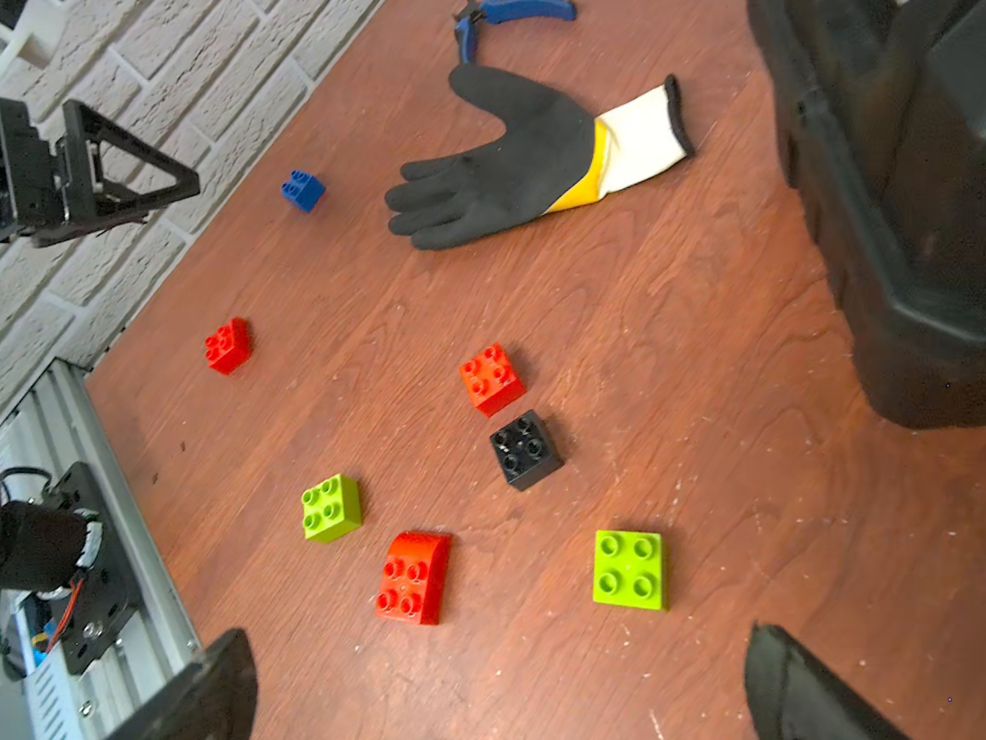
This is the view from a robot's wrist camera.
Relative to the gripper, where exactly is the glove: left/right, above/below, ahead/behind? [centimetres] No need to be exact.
4 cm right, 5 cm up and 33 cm forward in the hand's frame.

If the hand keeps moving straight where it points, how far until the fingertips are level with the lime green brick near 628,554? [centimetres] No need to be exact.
I'd say 12 cm.

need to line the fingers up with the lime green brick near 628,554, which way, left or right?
Pretty sure it's right.

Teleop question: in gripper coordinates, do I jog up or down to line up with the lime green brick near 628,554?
For pointing at the lime green brick near 628,554, the required vertical shift in the gripper frame is down.

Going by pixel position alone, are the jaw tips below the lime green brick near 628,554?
Yes.

